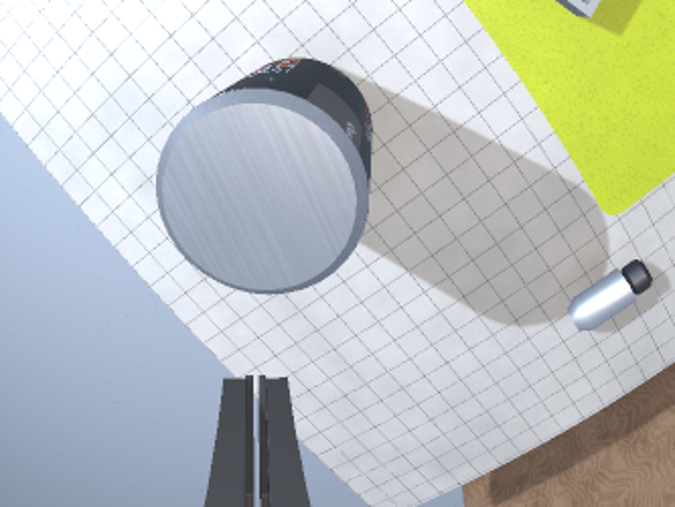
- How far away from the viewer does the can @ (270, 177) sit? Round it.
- 18 centimeters
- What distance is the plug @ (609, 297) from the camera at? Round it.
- 29 centimeters
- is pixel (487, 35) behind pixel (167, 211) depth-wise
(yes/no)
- yes
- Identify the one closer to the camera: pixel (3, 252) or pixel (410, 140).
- pixel (410, 140)
